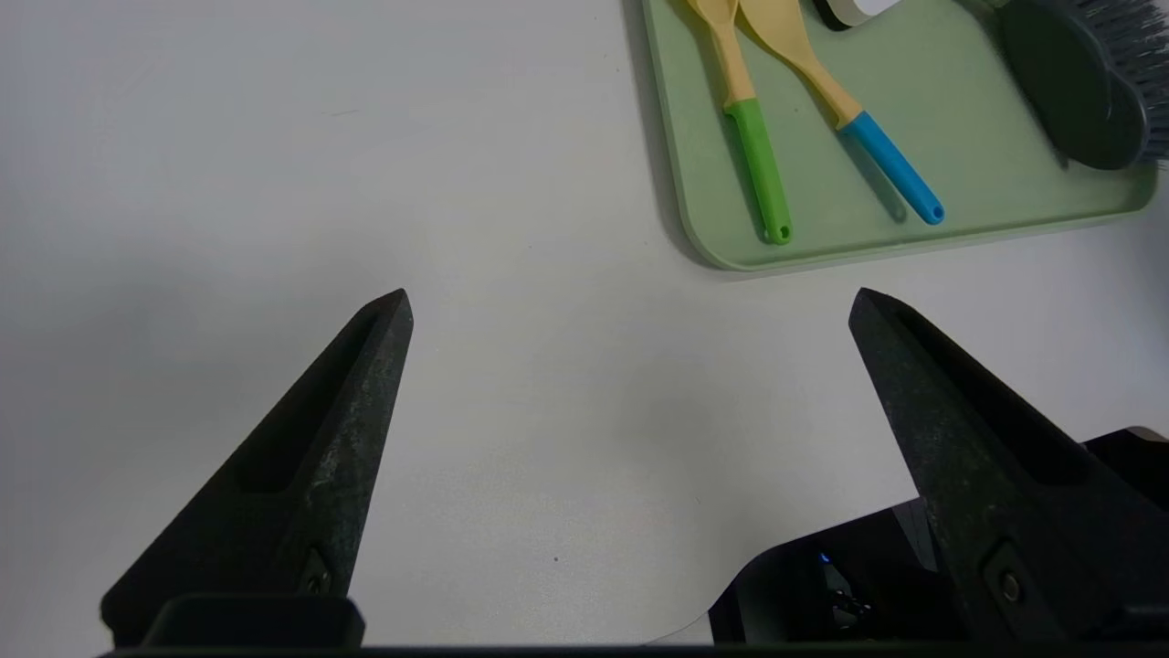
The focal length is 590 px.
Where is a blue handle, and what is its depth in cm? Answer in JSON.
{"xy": [862, 129], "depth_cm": 32.6}
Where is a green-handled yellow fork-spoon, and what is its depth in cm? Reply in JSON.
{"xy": [756, 143], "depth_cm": 30.4}
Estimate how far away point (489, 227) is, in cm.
27.4
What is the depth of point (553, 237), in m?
0.283
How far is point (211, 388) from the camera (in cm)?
23.5
